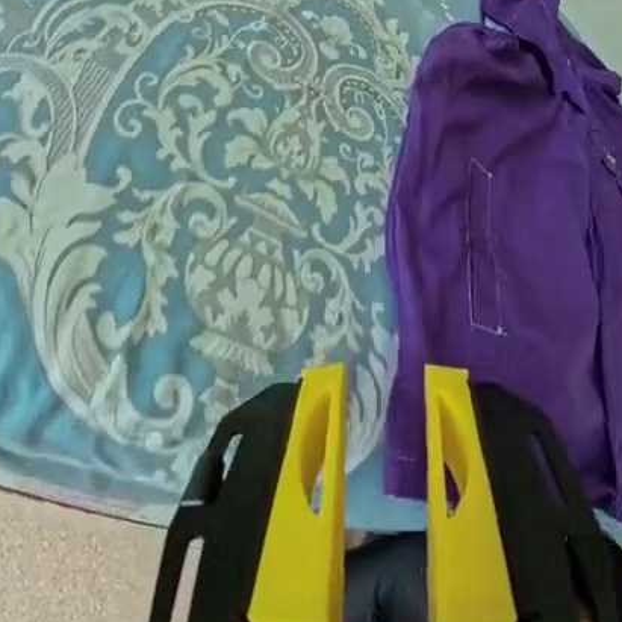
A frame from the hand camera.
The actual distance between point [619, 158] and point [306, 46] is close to 0.585m.
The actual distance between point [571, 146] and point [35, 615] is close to 0.943m.
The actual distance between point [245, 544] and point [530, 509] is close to 0.056m.
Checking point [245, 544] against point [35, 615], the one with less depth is point [245, 544].
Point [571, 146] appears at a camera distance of 0.414m.
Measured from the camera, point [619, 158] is 0.563m away.
